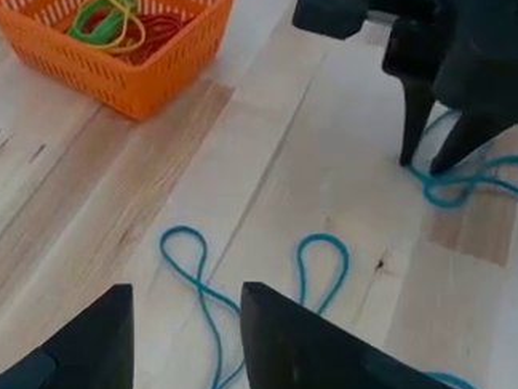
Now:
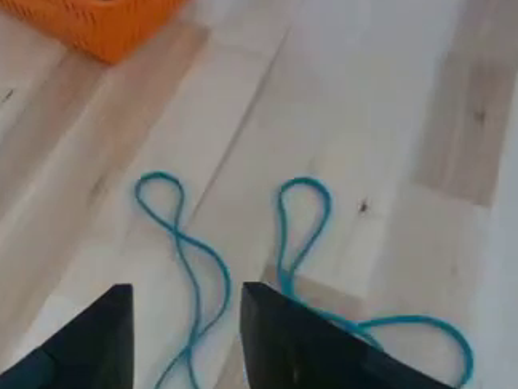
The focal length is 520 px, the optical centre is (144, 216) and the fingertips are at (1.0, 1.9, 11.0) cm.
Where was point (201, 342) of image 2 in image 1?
out of view
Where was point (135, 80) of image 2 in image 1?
[160, 137]
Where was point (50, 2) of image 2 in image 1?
[81, 64]
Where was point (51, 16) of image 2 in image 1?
[83, 77]
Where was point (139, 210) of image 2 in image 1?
[164, 262]
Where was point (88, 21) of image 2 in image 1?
[117, 83]
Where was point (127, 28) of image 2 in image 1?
[153, 89]
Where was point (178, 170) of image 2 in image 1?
[201, 224]
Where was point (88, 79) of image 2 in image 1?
[117, 136]
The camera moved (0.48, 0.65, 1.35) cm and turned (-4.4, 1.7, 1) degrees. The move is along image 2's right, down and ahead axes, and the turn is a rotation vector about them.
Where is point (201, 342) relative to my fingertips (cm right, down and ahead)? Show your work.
Same point in image 1: out of view, so can't triangulate
Depth ≈ 23.3 cm
Right of the camera = (x - centre x) × depth / focal length = (201 - 144) × 23.3 / 520 = 2.6 cm
Down from the camera = (y - centre y) × depth / focal length = (342 - 216) × 23.3 / 520 = 5.6 cm
From the fingertips = (right, down, depth) - fingertips = (2.6, 5.6, 23.3) - (1.0, 1.9, 11.0) = (1.6, 3.7, 12.3) cm
Would closing now pinch that exact spot? no
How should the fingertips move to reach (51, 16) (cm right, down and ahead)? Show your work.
Same point in image 1: (83, 77)
Lens distortion: small
Corrected for the turn = (83, 77) rotated by (4.4, -1.7, -1) degrees = (63, 34)
Disparity in y = 34 - 16 = 18 px
Pixels from centre = 34 - 216 = -182 px
Depth = (focal length × move down - pixels from centre × move ahead) / disparity = (520 × 0.65 - (-182) × 1.35) / 18 = (338 - (-245.7)) / 18 = 583.7 / 18 = 32.4 cm
Right of the camera = (x - centre x) × depth / focal length = (51 - 144) × 32.4 / 520 = -5.8 cm
Down from the camera = (y - centre y) × depth / focal length = (16 - 216) × 32.4 / 520 = -12.5 cm
From the fingertips = (right, down, depth) - fingertips = (-5.8, -12.5, 32.4) - (1.0, 1.9, 11.0) = (-6.8, -14.4, 21.4) cm
Would closing now pinch that exact spot? no
